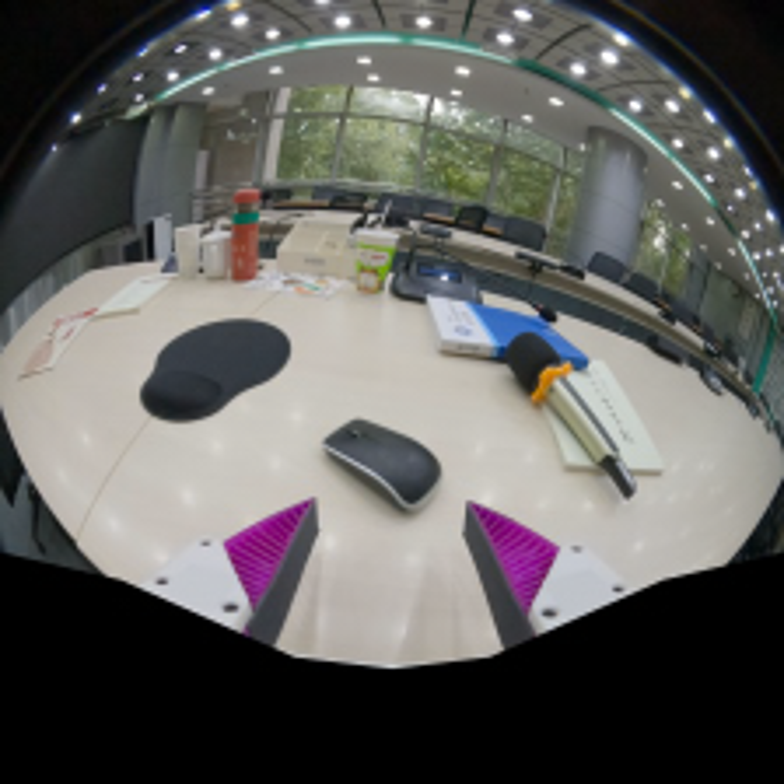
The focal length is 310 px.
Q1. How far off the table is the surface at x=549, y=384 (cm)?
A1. 4.4 centimeters

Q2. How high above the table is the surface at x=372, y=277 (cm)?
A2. 4.5 centimeters

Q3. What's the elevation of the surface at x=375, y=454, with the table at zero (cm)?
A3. 2.6 centimeters

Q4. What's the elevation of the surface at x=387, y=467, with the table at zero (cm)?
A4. 2.8 centimeters

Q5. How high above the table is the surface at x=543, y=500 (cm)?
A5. 0.0 centimeters

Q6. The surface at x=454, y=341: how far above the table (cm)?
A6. 2.4 centimeters

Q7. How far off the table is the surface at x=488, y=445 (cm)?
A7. 0.0 centimeters

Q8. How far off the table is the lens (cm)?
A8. 22.3 centimeters

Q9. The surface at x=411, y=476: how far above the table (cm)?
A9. 2.7 centimeters

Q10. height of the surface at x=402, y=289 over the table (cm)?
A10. 2.0 centimeters

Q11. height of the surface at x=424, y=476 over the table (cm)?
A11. 2.5 centimeters

